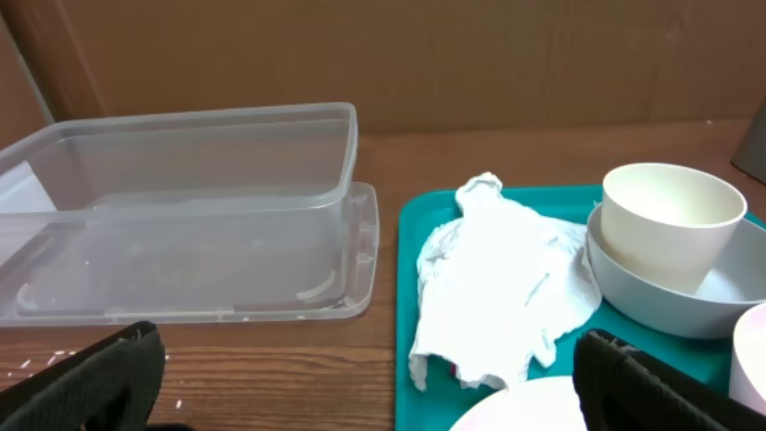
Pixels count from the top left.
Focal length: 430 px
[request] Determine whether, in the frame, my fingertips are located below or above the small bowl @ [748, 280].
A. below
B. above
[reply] A. below
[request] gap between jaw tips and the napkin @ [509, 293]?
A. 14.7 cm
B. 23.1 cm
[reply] B. 23.1 cm
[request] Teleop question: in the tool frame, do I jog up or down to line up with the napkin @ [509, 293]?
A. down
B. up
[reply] A. down
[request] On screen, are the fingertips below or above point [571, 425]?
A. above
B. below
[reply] A. above
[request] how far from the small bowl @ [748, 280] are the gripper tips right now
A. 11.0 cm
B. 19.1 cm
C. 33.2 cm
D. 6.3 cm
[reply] C. 33.2 cm
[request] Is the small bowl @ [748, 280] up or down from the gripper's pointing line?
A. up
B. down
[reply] B. down
